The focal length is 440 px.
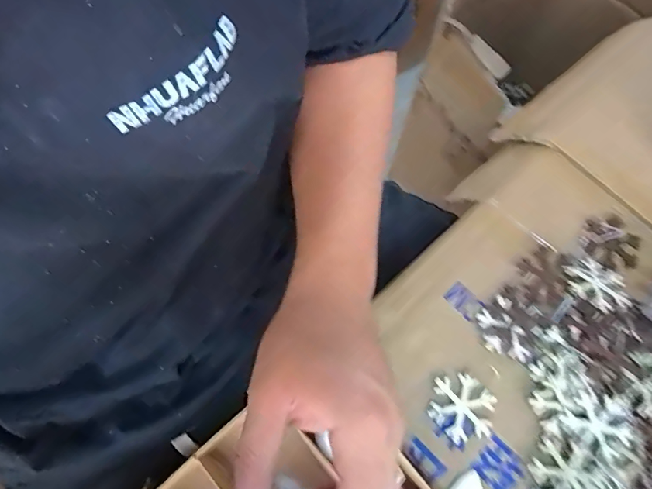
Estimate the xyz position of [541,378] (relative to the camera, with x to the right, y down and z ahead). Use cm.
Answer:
(18.3, 11.4, 37.1)

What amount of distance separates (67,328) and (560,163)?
1.511 feet

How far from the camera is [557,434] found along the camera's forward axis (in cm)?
35.8

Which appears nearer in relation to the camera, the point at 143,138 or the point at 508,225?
the point at 143,138

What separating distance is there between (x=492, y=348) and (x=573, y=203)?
175 millimetres

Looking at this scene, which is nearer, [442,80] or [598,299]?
[598,299]

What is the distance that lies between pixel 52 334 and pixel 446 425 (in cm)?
30.0

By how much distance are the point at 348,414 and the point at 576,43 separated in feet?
3.804

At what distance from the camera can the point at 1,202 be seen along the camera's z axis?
0.646 ft

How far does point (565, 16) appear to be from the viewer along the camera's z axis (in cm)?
101.9

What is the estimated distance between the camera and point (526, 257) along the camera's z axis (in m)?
0.404

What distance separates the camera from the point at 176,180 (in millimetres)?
237

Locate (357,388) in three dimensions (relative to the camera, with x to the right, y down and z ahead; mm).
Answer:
(15, 68, 207)

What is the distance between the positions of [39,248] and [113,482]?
0.276m

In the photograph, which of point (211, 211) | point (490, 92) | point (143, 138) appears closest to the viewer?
point (143, 138)

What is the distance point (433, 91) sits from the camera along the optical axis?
839 mm

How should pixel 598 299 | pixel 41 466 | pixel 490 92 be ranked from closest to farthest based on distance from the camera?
pixel 41 466 → pixel 598 299 → pixel 490 92

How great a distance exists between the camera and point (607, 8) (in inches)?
37.13

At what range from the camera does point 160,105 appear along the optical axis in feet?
0.648

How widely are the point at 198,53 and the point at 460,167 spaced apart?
2.443ft

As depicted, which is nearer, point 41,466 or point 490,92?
point 41,466

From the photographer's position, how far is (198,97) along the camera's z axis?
0.672ft

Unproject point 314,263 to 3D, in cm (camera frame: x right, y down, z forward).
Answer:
(-0.7, 1.1, 25.9)
